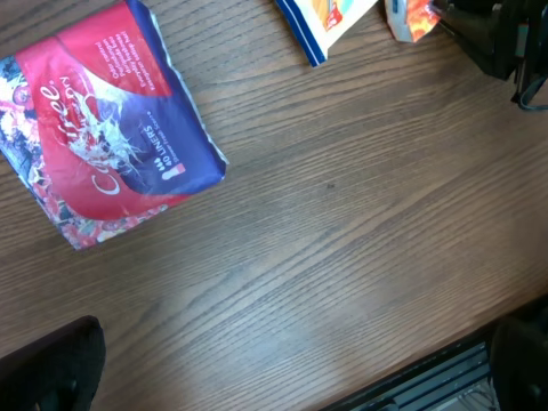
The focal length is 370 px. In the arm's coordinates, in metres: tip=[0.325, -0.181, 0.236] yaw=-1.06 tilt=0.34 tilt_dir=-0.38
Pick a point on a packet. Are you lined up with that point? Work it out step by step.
Packet: pixel (82, 107)
Spot straight below the gripper: (215, 179)
Offset right in the picture ≈ -0.085 m
Offset up in the picture ≈ 0.059 m
Picture right, in the arm's axes = (cos(yaw), sin(yaw)) = (cos(-1.06), sin(-1.06)) = (0.489, -0.872)
Picture up, in the arm's axes = (-sin(yaw), cos(yaw)) = (0.872, 0.489)
Move = offset right * picture right + offset up * picture up = -0.085 * (0.489, -0.872) + 0.059 * (0.872, 0.489) = (0.010, 0.103) m
Target = tip + move = (0.325, -0.181) + (0.010, 0.103) = (0.335, -0.078) m
Length of the move = sqrt(0.010^2 + 0.103^2) = 0.103 m
Lined up (within 0.02 m)? 0.103 >= 0.02, so no
